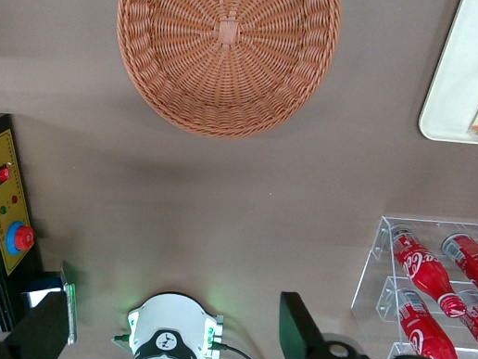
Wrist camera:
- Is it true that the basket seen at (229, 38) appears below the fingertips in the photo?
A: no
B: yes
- A
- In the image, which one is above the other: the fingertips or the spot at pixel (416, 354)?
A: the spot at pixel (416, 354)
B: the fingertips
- B
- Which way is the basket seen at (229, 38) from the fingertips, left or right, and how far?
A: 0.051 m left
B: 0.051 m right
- B
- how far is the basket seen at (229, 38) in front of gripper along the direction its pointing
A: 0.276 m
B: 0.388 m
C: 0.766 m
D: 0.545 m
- B
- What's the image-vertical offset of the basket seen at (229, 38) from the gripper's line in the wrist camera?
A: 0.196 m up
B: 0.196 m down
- A
